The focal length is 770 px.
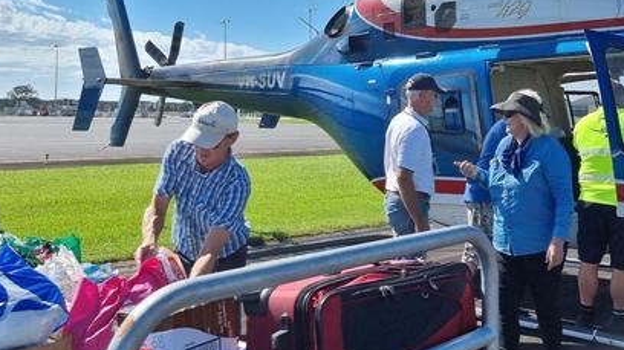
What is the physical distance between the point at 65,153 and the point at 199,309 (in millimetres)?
22998

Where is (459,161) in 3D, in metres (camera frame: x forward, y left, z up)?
(6.76, -1.31, 0.12)

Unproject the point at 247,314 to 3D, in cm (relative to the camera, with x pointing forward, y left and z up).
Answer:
(222, 18, -40)

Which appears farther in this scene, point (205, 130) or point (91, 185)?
point (91, 185)

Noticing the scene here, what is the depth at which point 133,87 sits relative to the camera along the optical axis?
410 inches

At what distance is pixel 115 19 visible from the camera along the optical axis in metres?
11.2

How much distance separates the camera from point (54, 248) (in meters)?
4.42

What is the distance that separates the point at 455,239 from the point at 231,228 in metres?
1.53

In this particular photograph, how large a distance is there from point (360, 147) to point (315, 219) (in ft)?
12.0

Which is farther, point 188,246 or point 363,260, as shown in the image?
point 188,246

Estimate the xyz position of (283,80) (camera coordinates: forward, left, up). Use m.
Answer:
(8.82, 0.31, 1.07)

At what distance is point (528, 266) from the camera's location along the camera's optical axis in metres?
4.27

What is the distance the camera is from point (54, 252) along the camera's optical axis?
169 inches

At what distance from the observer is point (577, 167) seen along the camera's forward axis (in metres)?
6.65

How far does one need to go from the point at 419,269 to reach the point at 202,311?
2.64 ft

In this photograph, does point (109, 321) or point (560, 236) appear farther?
point (560, 236)

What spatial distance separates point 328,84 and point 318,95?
8.1 inches

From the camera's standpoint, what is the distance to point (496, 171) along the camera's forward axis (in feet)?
14.6

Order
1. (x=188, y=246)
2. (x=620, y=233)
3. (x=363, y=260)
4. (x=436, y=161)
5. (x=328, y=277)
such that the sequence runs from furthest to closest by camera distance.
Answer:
(x=436, y=161) > (x=620, y=233) > (x=188, y=246) > (x=328, y=277) > (x=363, y=260)

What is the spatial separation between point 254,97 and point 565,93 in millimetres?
3642

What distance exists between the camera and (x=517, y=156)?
4.30 m

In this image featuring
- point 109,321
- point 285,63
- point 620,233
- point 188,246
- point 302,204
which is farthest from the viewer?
point 302,204

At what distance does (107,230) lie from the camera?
32.8 ft
